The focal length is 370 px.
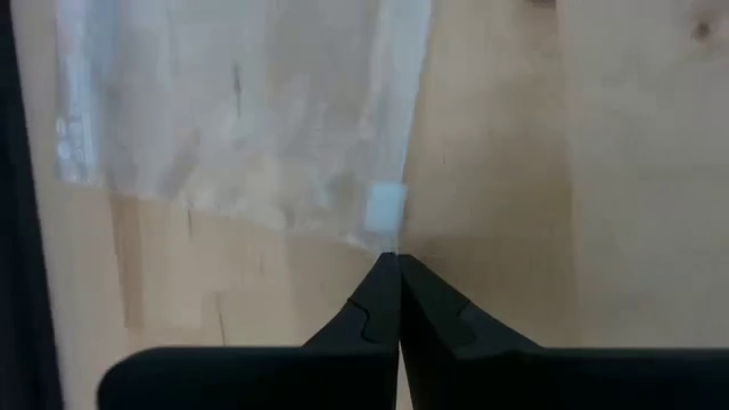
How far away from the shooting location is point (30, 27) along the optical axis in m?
0.170

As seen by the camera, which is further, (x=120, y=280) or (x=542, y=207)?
(x=120, y=280)

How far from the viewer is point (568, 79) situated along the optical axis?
3.66 inches

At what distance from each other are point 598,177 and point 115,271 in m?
0.185

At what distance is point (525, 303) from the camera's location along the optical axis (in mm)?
100

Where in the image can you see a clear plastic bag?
(240, 114)

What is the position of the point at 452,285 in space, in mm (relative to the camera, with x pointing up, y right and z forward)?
(-22, 25, 107)

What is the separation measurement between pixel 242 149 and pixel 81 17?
0.338ft

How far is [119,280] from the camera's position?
0.160 meters

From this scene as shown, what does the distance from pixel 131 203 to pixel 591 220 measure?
0.168 meters

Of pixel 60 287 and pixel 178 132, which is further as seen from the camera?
pixel 60 287

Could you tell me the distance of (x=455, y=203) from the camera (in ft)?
0.346

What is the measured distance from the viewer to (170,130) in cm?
14.3

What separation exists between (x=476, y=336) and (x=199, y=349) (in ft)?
0.142

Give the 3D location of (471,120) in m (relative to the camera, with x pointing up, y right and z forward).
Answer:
(0.025, 0.029, 0.102)

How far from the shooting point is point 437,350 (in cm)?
6.6

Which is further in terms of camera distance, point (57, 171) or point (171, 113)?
point (57, 171)

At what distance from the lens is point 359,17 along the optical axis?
0.368ft
